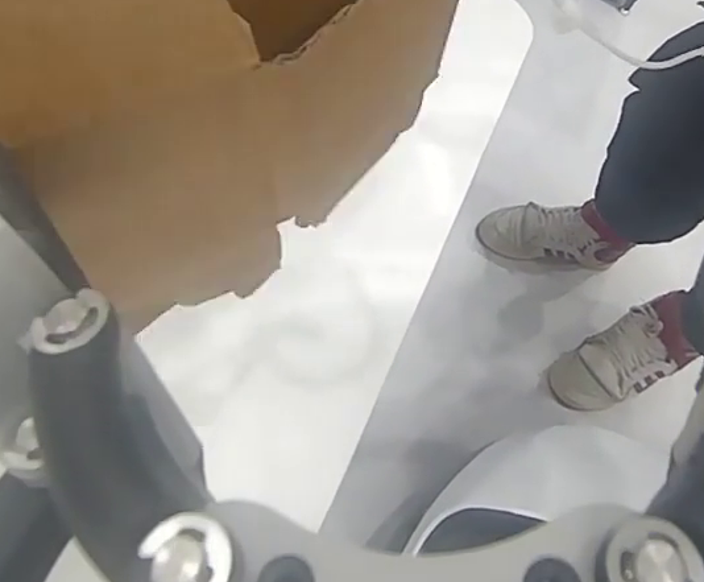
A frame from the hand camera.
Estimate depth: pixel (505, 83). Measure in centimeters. 50.2 centimeters
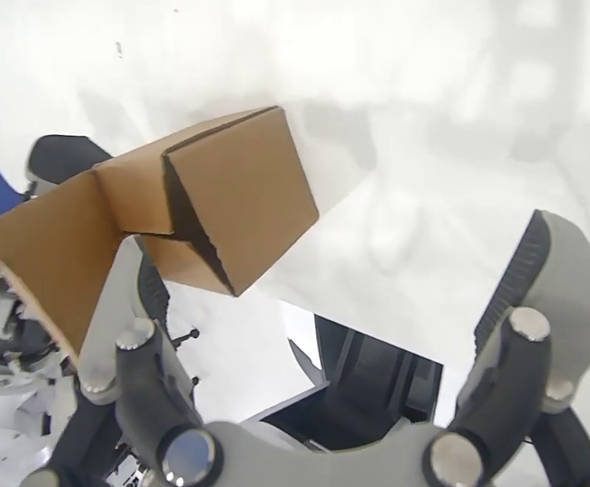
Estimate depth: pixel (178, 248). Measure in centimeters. 18.8 centimeters
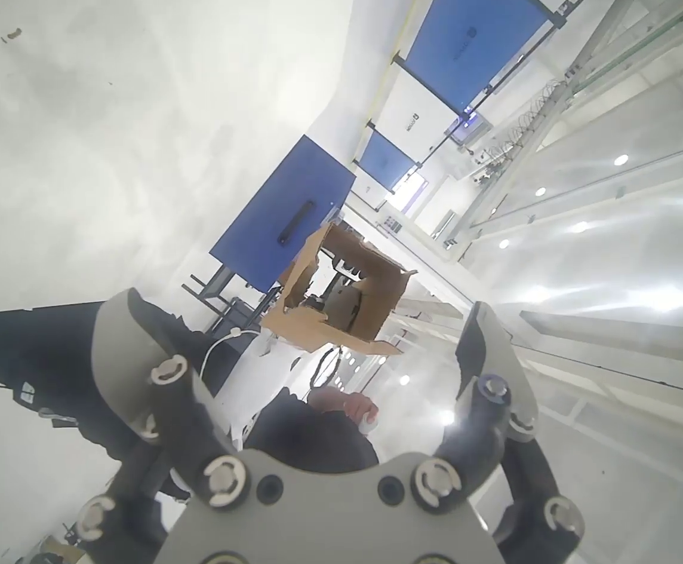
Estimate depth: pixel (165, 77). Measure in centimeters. 24.9 centimeters
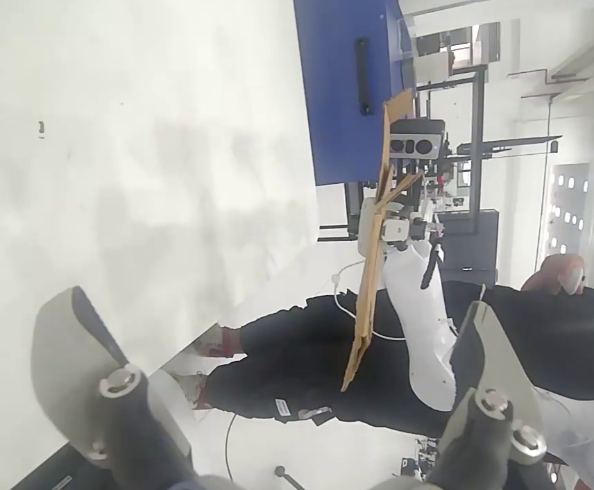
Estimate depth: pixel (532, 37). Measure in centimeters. 569.2 centimeters
